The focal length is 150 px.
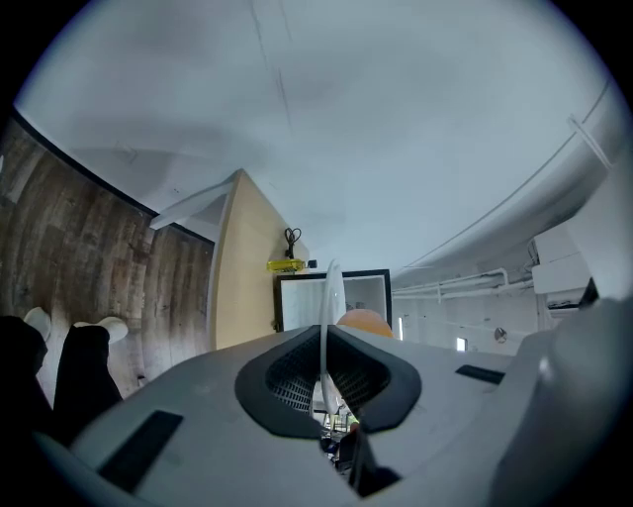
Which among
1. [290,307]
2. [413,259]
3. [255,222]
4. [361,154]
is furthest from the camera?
[413,259]

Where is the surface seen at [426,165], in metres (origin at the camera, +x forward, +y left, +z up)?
(0.426, -0.390, 0.316)

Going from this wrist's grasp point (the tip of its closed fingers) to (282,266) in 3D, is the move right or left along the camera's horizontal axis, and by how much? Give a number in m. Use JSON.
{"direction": "left", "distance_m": 0.149}

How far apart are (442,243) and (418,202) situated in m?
0.904

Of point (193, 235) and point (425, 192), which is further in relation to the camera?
point (193, 235)

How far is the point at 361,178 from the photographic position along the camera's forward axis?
520 millimetres

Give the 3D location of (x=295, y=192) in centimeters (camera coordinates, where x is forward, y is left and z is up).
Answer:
(59.3, 10.0, 25.2)

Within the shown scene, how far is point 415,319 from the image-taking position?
363.0cm

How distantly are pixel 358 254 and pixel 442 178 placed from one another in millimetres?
1099

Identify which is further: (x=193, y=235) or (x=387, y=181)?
(x=193, y=235)

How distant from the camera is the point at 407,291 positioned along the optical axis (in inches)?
129.95

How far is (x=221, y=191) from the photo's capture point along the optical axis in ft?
1.728

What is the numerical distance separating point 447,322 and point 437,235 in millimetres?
2841

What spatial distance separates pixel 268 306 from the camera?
0.543 m

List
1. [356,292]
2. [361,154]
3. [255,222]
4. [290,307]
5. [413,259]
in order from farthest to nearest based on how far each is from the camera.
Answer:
[413,259] → [356,292] → [290,307] → [255,222] → [361,154]

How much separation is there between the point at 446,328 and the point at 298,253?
3.657 metres

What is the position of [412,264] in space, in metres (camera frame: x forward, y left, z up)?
(2.074, -1.442, -0.184)

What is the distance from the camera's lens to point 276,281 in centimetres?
63.1

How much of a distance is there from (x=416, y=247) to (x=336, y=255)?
2.626 ft

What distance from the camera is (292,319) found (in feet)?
2.059

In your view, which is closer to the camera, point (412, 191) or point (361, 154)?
point (361, 154)

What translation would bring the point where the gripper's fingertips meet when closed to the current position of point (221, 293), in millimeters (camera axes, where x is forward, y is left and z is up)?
(218, 253, -48)

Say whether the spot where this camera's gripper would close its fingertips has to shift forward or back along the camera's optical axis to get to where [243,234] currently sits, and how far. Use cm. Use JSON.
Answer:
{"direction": "forward", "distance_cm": 33.5}

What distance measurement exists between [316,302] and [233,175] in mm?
674

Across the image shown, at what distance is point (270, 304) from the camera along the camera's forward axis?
557 millimetres

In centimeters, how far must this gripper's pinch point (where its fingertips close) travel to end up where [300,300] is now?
67.5

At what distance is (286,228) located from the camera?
2.662ft
